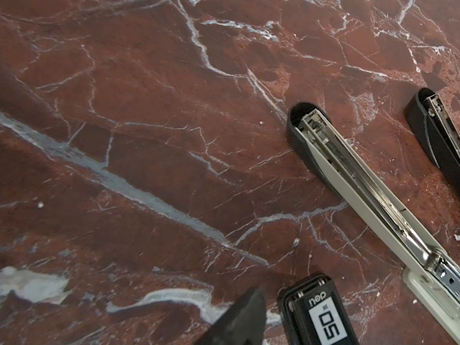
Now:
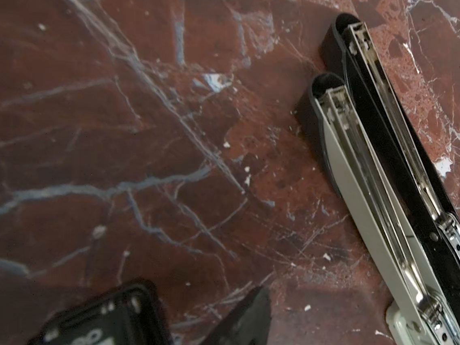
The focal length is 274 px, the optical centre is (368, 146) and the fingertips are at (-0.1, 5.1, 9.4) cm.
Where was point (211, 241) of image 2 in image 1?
[353, 249]
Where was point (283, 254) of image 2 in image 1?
[395, 261]
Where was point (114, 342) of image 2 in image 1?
[332, 300]
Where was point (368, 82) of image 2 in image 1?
[443, 135]
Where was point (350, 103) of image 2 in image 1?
[430, 152]
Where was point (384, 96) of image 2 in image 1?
[455, 144]
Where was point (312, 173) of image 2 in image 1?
[408, 203]
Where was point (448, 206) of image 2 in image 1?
out of view
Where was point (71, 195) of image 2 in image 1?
[282, 219]
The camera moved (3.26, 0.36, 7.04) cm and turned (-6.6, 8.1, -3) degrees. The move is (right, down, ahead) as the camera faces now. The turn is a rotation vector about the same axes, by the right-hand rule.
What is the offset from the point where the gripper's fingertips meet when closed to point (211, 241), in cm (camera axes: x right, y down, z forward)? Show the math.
Same point in image 1: (353, 249)
Lens distortion: small
Without the rotation = (353, 249) rotated by (6.6, -8.1, 3) degrees = (310, 214)
Disparity in x = 310 - 211 = 99 px
Pixels from centre = 310 - 368 = -58 px
Depth = (focal length * move right - pixels from centre * move ahead) / disparity = (274 * 3.26 - (-58) * 7.04) / 99 = (893.24 - (-408.32)) / 99 = 1301.56 / 99 = 13.1 cm
Right of the camera ~ -7.5 cm
Down from the camera ~ 4.2 cm
From the fingertips = (right, down, depth) - fingertips = (-7.5, 4.2, 13.1) - (-0.1, 5.1, 9.4) = (-7.4, -0.9, 3.7) cm
Between the fingers? no
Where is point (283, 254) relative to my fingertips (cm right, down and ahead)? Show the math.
Same point in image 1: (395, 261)
Lens distortion: small
Without the rotation = (395, 261) rotated by (6.6, -8.1, 3) degrees = (351, 225)
Disparity in x = 351 - 283 = 68 px
Pixels from centre = 351 - 368 = -17 px
Depth = (focal length * move right - pixels from centre * move ahead) / disparity = (274 * 3.26 - (-17) * 7.04) / 68 = (893.24 - (-119.68)) / 68 = 1012.92 / 68 = 14.9 cm
Right of the camera ~ -4.6 cm
Down from the camera ~ 5.5 cm
From the fingertips = (right, down, depth) - fingertips = (-4.6, 5.5, 14.9) - (-0.1, 5.1, 9.4) = (-4.5, 0.4, 5.5) cm
Between the fingers? no
